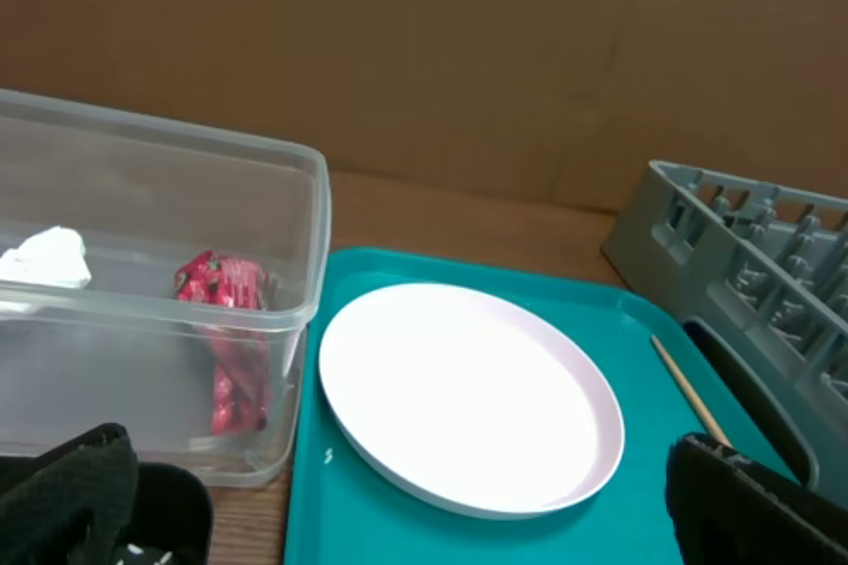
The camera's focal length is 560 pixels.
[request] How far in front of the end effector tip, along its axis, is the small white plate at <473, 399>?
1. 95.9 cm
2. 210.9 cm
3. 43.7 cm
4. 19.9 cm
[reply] 4.
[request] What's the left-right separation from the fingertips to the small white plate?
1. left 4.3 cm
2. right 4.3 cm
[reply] 2.
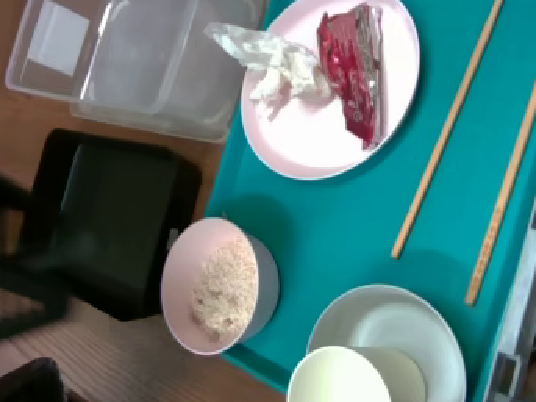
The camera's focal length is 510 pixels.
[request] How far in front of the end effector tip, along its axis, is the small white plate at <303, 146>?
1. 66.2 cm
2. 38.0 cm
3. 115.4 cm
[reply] 2.
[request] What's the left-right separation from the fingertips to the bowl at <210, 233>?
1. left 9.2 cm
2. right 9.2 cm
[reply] 1.
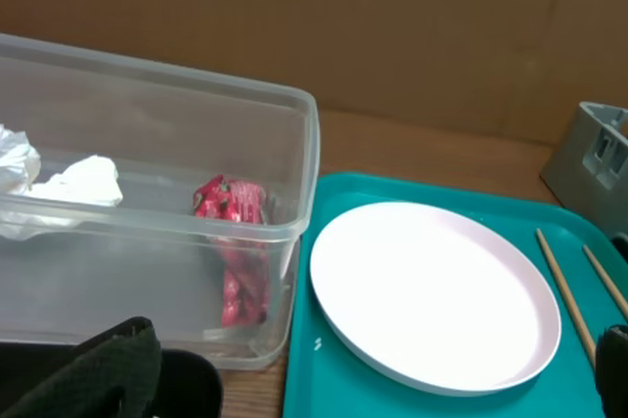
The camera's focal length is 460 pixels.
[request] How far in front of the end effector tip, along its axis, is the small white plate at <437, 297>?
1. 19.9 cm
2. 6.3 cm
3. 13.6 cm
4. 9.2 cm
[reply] 1.
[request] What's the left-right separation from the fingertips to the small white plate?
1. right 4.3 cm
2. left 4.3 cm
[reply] 1.
